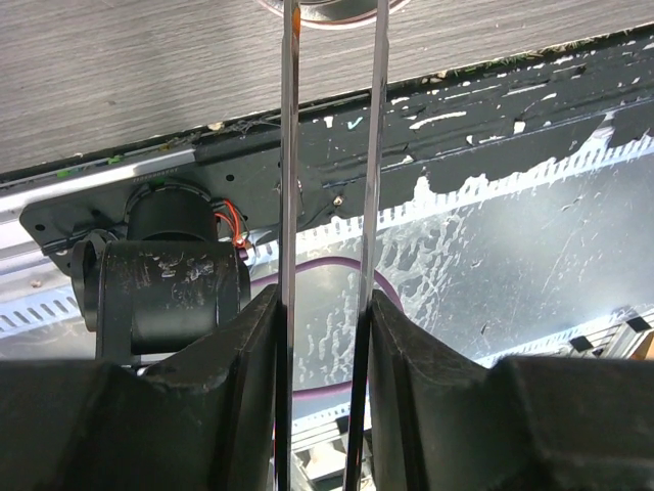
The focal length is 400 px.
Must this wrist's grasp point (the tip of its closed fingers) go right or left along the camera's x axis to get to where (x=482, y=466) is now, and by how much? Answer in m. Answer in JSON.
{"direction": "right", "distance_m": 0.021}

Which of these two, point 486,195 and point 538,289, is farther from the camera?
point 538,289

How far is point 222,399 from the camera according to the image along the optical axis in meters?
0.06

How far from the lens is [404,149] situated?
339mm

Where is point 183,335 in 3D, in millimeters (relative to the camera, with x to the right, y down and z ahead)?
(-71, 43, 196)

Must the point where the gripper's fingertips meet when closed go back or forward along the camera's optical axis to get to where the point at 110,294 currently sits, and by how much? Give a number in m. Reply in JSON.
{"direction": "forward", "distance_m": 0.039}

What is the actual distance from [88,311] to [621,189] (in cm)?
53.0

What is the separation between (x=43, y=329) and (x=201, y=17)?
0.985 ft

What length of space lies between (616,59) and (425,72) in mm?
179

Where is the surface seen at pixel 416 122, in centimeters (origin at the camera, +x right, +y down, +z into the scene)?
(7.2, -10.1, 32.5)

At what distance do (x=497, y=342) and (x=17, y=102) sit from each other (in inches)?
24.75

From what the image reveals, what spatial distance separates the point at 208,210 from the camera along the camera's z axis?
0.996ft

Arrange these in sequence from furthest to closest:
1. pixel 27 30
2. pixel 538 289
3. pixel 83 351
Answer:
pixel 538 289
pixel 83 351
pixel 27 30

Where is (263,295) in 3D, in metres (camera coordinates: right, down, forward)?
(-0.021, 0.016, 0.131)

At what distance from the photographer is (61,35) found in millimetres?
224

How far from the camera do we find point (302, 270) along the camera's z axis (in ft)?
1.30

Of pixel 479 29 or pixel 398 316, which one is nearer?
pixel 398 316

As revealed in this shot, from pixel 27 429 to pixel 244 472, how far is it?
0.204 feet

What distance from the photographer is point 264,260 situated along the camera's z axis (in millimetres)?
373

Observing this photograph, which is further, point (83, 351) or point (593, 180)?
point (593, 180)

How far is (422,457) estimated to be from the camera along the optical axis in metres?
0.07

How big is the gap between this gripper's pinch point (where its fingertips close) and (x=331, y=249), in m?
0.24

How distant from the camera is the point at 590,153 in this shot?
1.312ft

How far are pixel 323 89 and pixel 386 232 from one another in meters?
0.16

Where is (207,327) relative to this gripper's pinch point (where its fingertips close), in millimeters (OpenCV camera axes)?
(-58, 23, 51)

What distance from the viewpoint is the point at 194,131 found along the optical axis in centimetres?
28.2

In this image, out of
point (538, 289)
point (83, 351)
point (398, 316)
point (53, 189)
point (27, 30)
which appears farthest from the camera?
point (538, 289)
